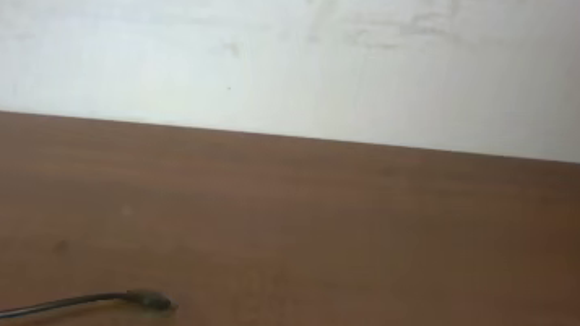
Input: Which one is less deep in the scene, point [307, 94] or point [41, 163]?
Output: point [41, 163]
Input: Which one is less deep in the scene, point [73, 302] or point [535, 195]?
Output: point [73, 302]
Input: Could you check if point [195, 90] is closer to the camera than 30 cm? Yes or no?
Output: no
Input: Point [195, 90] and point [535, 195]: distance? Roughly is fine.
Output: 38 cm
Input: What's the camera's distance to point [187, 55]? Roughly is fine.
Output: 60 cm
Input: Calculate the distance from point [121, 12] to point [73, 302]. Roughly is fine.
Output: 36 cm
